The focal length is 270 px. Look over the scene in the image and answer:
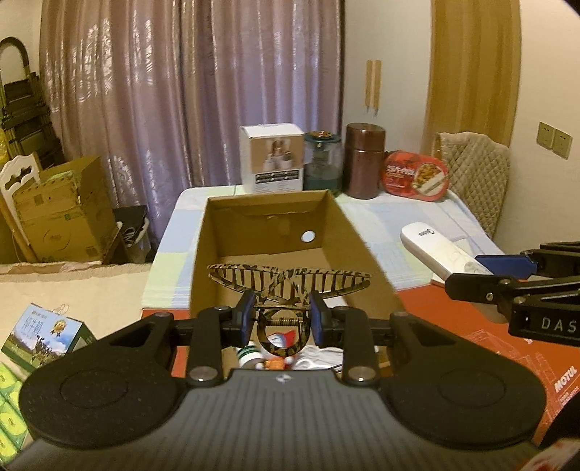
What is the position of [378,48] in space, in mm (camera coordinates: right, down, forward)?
(397, -758, 894)

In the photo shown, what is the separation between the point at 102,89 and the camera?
1.149m

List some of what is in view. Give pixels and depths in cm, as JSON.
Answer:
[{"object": "closed mauve pleated curtain", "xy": [189, 94], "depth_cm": 123.6}]

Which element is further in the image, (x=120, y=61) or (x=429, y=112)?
(x=120, y=61)

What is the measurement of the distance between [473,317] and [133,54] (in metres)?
1.769

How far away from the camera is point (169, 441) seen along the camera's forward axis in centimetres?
3.7

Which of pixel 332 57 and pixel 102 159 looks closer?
pixel 332 57

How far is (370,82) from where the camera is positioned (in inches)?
39.66

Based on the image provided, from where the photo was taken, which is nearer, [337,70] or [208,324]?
[208,324]

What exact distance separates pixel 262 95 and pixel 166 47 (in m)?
0.616

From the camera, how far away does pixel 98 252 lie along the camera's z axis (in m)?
0.940

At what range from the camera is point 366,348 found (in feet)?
0.236

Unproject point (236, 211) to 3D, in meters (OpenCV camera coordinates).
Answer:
(-0.080, -0.032, 0.462)

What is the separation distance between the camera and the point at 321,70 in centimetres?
134.5

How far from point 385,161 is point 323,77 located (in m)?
0.936

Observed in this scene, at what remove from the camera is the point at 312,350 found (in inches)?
12.75

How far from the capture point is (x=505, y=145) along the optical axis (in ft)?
2.624

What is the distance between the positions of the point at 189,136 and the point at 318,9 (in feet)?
3.412
